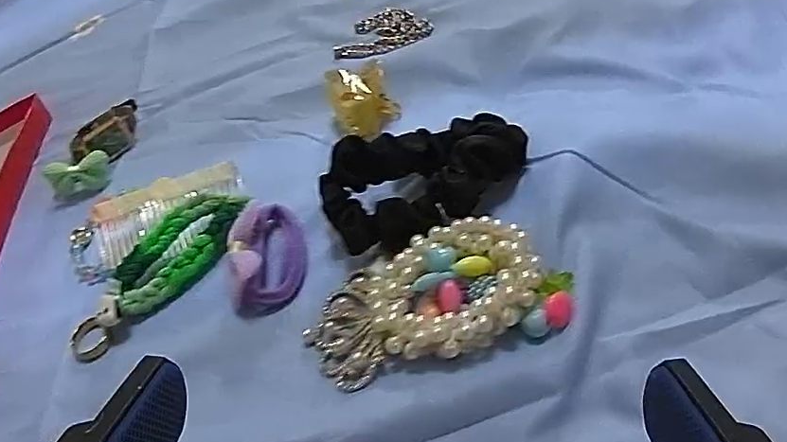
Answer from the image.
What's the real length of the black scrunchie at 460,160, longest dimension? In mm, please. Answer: Estimated 83mm.
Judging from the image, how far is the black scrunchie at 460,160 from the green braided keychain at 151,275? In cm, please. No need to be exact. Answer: Roughly 15cm in a straight line.
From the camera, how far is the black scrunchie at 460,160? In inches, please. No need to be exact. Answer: Looks like 9in.
